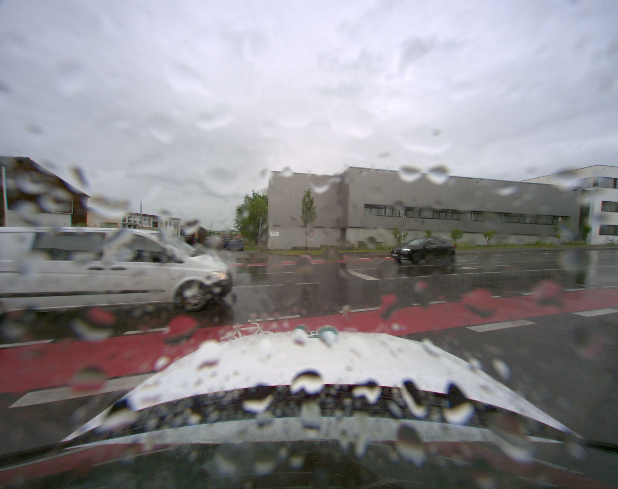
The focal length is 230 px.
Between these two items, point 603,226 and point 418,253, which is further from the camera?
point 603,226

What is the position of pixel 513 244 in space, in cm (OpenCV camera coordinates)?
(2687, 22, 3098)

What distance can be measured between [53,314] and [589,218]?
59.2 metres

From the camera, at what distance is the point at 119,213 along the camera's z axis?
32.0m

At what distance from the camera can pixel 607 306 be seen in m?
5.70

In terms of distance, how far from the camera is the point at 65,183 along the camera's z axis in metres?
24.1

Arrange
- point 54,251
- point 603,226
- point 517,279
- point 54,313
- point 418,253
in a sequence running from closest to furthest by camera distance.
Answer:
point 54,313, point 54,251, point 517,279, point 418,253, point 603,226

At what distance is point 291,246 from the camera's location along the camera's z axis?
33175 millimetres

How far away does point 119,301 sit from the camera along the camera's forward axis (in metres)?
4.70

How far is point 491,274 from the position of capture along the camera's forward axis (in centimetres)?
1029

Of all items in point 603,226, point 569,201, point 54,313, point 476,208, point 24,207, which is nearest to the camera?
point 54,313

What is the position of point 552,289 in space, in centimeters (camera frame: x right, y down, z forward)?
(794, 150, 767)

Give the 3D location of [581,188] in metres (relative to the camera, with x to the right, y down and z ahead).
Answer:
(44.12, -8.90, 38.02)

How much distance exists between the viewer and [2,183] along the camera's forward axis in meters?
20.3

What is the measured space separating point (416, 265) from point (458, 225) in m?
23.7

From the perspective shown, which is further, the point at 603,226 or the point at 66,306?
the point at 603,226

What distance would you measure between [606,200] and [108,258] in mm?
60607

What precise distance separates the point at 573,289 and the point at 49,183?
1501 inches

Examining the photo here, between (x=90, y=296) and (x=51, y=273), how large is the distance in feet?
2.48

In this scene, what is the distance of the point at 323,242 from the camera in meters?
34.0

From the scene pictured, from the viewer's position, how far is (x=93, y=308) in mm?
4601

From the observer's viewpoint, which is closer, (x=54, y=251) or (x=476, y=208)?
(x=54, y=251)

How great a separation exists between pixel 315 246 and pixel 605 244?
4006 centimetres
